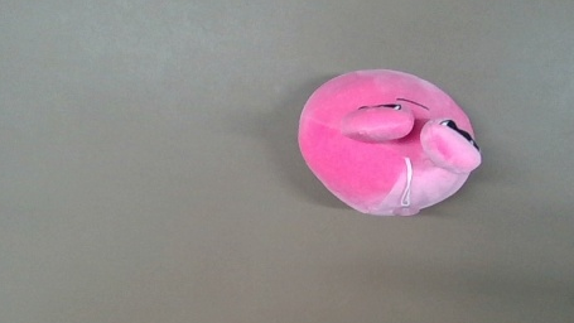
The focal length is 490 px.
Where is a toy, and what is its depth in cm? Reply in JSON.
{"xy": [386, 139], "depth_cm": 41.8}
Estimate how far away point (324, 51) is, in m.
0.57
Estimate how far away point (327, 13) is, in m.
0.56
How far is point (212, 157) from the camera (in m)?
0.61
